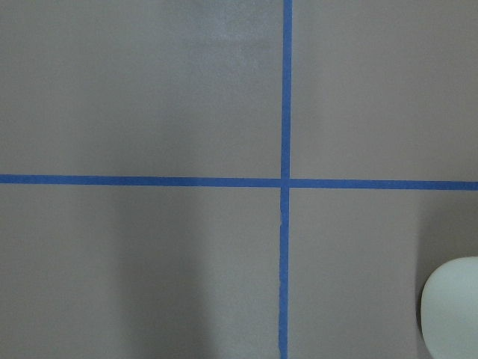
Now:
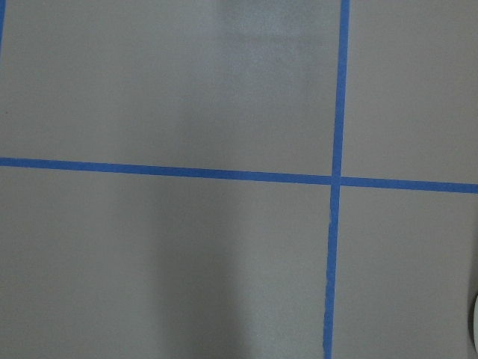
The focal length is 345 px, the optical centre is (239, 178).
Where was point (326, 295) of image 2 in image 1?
[280, 296]
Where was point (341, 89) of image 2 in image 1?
[287, 92]
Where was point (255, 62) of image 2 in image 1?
[201, 67]
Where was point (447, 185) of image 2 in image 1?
[391, 182]
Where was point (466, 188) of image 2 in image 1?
[409, 185]
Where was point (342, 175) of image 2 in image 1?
[291, 177]
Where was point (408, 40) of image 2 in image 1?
[349, 43]
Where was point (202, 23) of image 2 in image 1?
[146, 29]
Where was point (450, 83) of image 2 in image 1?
[391, 84]
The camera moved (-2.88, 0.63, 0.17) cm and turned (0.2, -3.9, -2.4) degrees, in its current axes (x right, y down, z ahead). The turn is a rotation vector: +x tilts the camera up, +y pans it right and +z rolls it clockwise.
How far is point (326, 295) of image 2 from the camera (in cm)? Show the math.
Match in image 1: (280, 296)
Lens distortion: small
Corrected for the turn = (280, 296) rotated by (-0.2, 3.9, 2.4) degrees = (299, 301)
Parallax in x = 299 - 326 = -27 px
Pixels from centre = 299 - 239 = 60 px
Depth = (focal length * move right - pixels from centre * move ahead) / parallax = (345 * (-2.88) - 60 * 0.17) / (-27) = (-993.6 - 10.2) / (-27) = -1003.8 / (-27) = 37.2 cm
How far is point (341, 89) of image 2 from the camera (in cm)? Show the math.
Match in image 1: (287, 92)
Lens distortion: small
Corrected for the turn = (287, 92) rotated by (-0.2, 3.9, 2.4) degrees = (315, 95)
Parallax in x = 315 - 341 = -26 px
Pixels from centre = 315 - 239 = 76 px
Depth = (focal length * move right - pixels from centre * move ahead) / parallax = (345 * (-2.88) - 76 * 0.17) / (-26) = (-993.6 - 12.92) / (-26) = -1006.52 / (-26) = 38.7 cm
